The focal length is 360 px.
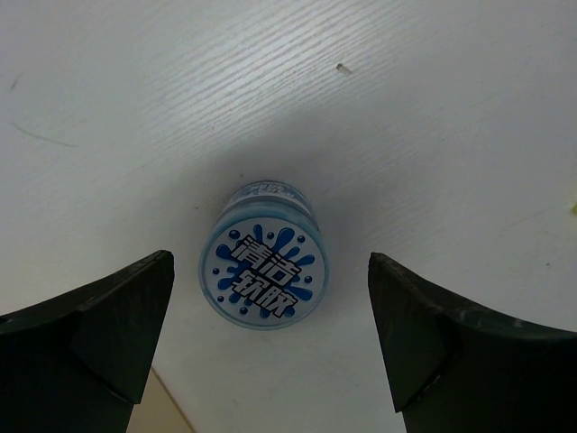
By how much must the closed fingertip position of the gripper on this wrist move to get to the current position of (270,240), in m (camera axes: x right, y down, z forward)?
(0.000, -0.007, 0.017)

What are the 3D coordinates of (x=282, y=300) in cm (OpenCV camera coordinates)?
(0.0, 4.0, 17.5)

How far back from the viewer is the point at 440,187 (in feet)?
0.754

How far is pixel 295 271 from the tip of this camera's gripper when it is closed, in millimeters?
26

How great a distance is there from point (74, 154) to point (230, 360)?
18.1 centimetres

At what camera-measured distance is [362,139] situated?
220 millimetres

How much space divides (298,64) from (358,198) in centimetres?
9.1

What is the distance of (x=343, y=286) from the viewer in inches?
9.89

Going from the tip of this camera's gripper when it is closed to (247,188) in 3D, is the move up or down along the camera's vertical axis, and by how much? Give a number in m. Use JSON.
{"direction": "up", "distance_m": 0.036}

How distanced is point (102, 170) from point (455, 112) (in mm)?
224

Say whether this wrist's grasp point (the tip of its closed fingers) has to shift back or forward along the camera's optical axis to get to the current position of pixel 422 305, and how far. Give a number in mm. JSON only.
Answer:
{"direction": "back", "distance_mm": 59}

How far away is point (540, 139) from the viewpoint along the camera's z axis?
0.221 metres

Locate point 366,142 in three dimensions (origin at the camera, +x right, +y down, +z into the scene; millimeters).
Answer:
(53, -48, 220)

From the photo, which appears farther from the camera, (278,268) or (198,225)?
(198,225)

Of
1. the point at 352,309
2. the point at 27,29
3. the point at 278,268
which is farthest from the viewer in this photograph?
the point at 352,309

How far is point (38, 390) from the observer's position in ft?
0.227

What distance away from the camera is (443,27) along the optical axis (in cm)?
20.1

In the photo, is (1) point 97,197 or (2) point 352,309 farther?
(2) point 352,309

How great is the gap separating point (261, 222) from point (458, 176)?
0.142m

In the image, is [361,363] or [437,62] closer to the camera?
[437,62]

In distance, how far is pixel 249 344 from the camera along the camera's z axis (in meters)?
0.265

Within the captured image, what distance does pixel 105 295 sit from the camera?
0.095 meters

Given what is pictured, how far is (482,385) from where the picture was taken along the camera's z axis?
0.210 ft

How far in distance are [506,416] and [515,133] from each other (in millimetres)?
210

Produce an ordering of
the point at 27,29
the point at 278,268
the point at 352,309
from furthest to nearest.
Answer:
1. the point at 352,309
2. the point at 27,29
3. the point at 278,268

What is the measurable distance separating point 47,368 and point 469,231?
0.244 m

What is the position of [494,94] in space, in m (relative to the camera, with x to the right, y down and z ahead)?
(0.129, -0.076, 0.212)
